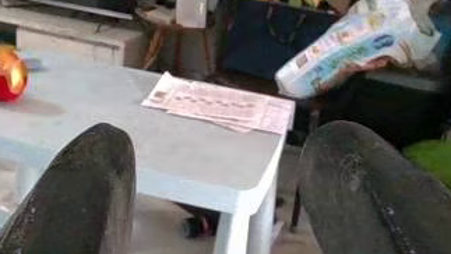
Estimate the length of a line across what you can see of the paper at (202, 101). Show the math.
Physical span ~ 31.1 cm
Endpoints: (151, 90), (291, 122)
Span in the image = sqrt((291 - 151)**2 + (122 - 90)**2) = 144 px
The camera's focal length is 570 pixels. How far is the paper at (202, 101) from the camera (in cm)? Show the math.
Depth = focal length * physical span / span in the image = 570 * 31.1 / 144 = 123.1 cm
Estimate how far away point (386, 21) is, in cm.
138.8
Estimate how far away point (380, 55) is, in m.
1.409
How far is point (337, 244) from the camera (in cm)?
7.9
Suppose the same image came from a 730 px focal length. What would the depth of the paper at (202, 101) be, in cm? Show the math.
Depth = focal length * physical span / span in the image = 730 * 31.1 / 144 = 157.7 cm
